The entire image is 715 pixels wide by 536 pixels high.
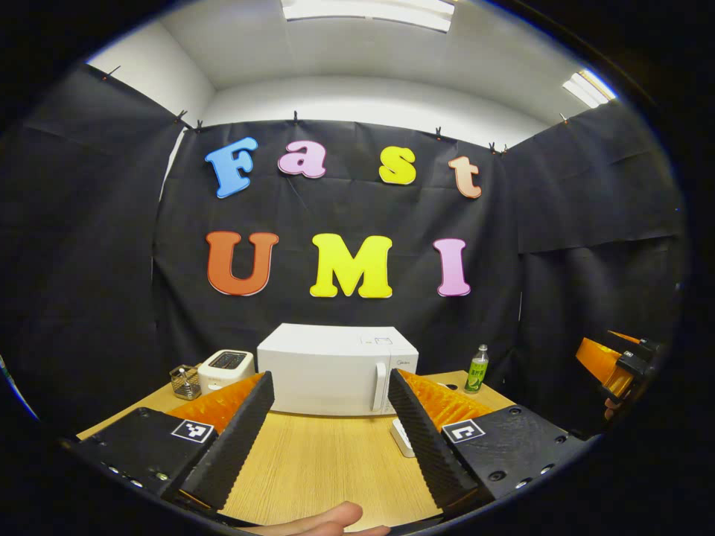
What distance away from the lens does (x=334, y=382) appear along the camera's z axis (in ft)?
1.668

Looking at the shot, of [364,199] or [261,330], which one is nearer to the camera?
[261,330]

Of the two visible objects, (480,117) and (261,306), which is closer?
(261,306)

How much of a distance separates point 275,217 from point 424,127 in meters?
1.020

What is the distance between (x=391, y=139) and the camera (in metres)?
1.031

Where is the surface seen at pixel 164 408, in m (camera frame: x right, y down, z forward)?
(-0.514, 0.440, 0.370)

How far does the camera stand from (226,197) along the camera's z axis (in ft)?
2.833

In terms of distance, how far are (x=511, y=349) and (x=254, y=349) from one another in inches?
47.99

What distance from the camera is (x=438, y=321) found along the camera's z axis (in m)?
0.959

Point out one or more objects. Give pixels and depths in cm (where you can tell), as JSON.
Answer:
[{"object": "wire holder", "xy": [185, 381]}, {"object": "white microwave oven", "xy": [338, 368], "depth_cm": 51.0}, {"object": "white toaster", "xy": [225, 371], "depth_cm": 47.7}, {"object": "green bottle", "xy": [477, 368], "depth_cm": 63.3}]

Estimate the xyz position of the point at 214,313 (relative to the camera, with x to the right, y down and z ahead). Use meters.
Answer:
(-0.565, 0.207, 0.805)

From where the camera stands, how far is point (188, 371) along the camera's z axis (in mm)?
500

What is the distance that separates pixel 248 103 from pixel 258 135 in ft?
1.698

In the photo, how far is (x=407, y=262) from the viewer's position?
985 mm

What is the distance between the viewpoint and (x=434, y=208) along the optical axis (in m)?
1.008

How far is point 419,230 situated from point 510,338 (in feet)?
2.525

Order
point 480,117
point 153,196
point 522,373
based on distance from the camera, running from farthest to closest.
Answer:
point 480,117 → point 522,373 → point 153,196

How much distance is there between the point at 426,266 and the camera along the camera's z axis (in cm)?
98.0
